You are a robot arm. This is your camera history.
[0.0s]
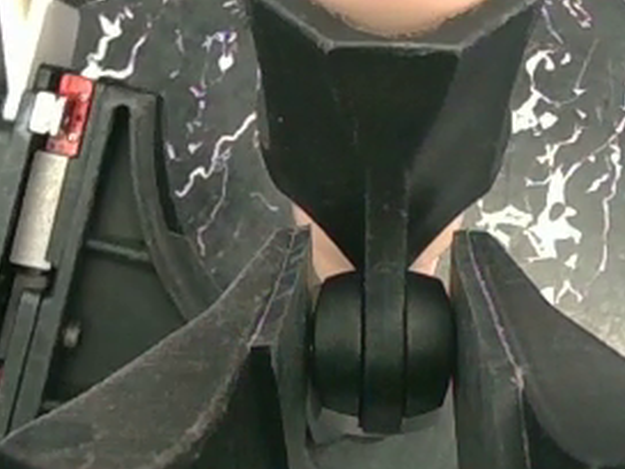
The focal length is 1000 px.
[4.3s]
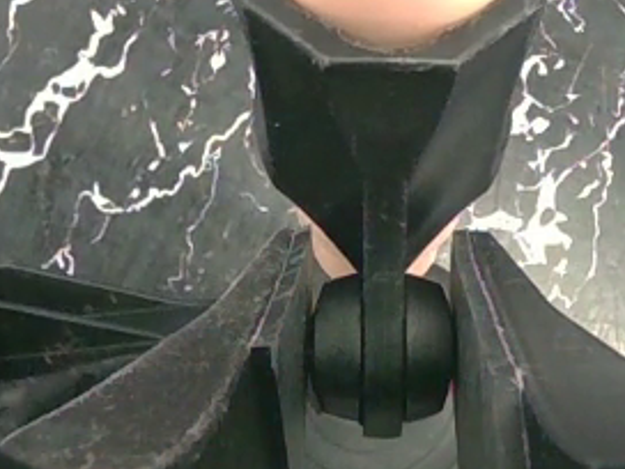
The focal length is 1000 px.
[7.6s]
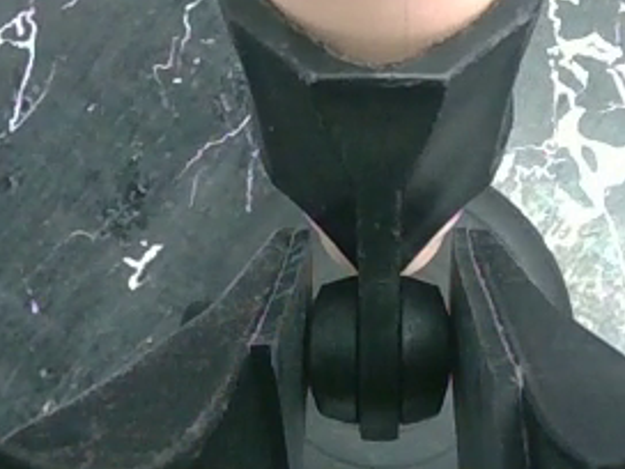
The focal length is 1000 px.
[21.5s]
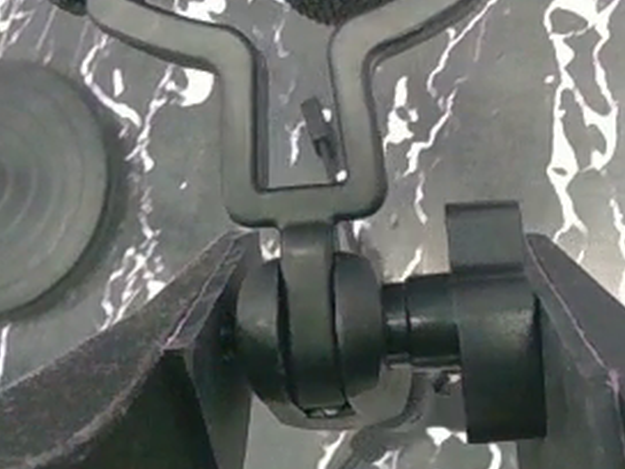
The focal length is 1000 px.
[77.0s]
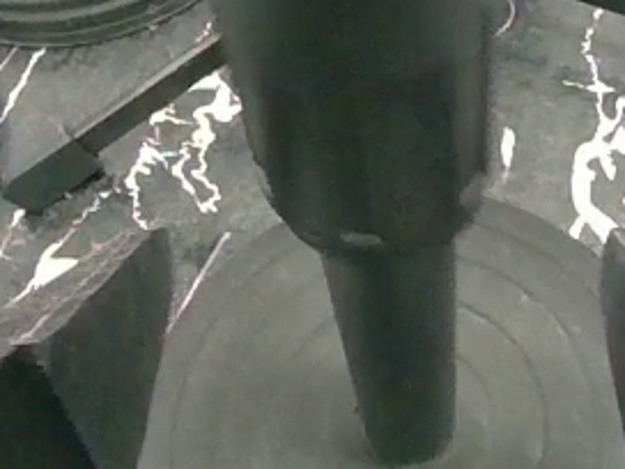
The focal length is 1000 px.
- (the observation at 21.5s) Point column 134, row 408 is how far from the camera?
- about 0.086 metres
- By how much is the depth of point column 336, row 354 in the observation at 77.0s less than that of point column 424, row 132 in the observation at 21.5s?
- 0.182 metres
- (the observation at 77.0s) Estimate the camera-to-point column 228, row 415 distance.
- about 0.213 metres
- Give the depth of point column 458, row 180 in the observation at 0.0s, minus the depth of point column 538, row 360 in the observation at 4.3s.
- 0.038 metres
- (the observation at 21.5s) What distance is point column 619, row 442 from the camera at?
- about 0.076 metres
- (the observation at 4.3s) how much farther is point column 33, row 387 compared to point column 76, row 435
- about 0.168 metres
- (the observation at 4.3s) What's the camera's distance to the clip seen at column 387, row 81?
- about 0.114 metres
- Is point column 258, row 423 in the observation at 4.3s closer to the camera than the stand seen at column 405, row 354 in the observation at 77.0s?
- yes
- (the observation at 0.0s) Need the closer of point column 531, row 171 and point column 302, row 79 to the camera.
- point column 302, row 79
